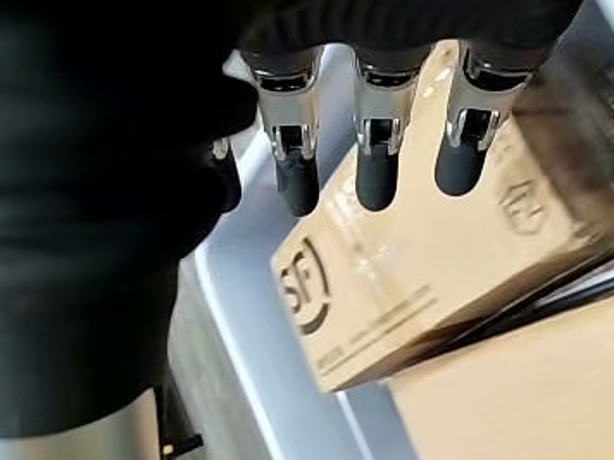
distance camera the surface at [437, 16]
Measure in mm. 82
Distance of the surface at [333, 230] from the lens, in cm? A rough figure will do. 41
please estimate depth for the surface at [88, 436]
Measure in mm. 63
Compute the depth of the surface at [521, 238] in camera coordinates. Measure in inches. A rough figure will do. 11
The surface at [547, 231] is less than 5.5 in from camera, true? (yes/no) no
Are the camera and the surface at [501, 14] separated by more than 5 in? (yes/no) no
